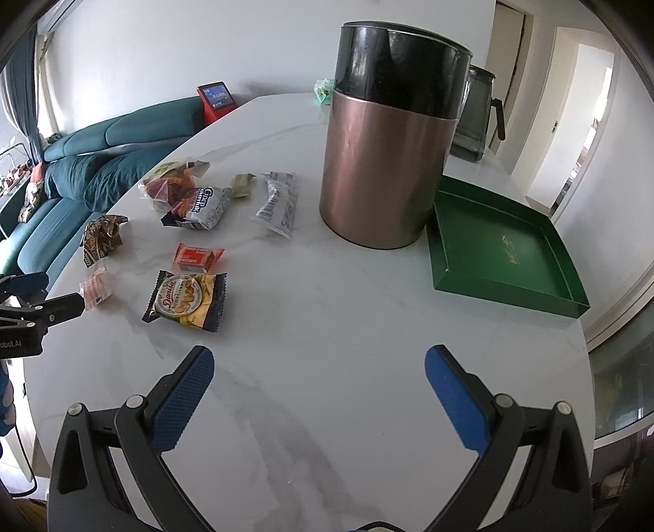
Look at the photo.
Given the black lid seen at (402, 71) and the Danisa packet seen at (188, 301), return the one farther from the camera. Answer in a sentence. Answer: Comparing the Danisa packet seen at (188, 301) and the black lid seen at (402, 71), the more distant object is the Danisa packet.
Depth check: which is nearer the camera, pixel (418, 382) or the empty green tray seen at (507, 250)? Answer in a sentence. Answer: Weighing pixel (418, 382) against the empty green tray seen at (507, 250) for camera distance, the nearer is pixel (418, 382).
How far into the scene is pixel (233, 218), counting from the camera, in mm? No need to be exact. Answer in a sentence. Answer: The estimated depth of pixel (233, 218) from the camera is 309 millimetres.
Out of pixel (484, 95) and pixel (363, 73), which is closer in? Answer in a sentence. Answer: For pixel (484, 95) versus pixel (363, 73), closer to the camera is pixel (363, 73).
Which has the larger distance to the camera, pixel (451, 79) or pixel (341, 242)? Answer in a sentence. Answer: Given pixel (451, 79) and pixel (341, 242), the farther one from the lens is pixel (341, 242).
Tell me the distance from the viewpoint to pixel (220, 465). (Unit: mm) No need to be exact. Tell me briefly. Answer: The range from the camera to pixel (220, 465) is 142 millimetres.
